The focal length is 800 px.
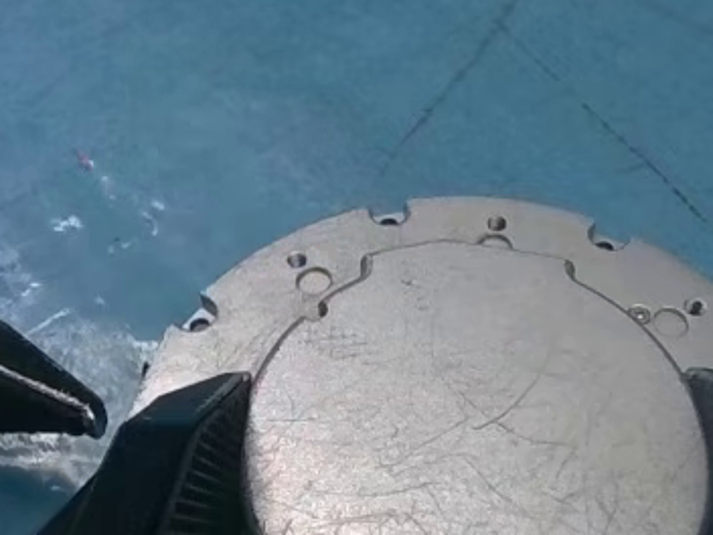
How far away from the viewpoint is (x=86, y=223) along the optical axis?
0.16 metres

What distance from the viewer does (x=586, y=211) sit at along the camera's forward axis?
0.520 ft

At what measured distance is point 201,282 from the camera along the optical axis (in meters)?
0.15

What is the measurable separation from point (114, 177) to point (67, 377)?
0.06 meters

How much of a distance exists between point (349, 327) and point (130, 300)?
5.7cm

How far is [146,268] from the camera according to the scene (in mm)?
152

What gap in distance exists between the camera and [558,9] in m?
0.20

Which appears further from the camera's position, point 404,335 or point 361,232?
point 361,232

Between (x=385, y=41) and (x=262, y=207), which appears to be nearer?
(x=262, y=207)

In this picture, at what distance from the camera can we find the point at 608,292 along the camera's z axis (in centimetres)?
11.6

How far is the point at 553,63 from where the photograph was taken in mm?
186

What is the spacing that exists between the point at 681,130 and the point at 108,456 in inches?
5.53

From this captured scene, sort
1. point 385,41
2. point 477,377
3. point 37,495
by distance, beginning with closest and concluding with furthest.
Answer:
point 477,377
point 37,495
point 385,41

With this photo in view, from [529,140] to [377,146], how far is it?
32mm

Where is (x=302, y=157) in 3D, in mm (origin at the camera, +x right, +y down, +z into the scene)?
(-11, -23, 169)

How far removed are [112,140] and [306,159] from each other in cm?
4.2

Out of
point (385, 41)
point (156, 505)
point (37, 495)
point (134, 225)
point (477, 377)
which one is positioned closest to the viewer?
point (156, 505)

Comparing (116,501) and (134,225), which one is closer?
(116,501)

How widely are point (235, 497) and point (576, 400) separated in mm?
43

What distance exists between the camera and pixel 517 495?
9.0 cm

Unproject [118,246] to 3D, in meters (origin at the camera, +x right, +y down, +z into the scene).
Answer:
(-0.046, -0.004, 0.155)

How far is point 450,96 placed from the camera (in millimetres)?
180

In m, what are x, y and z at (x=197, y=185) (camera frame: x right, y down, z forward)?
(-0.032, -0.016, 0.164)
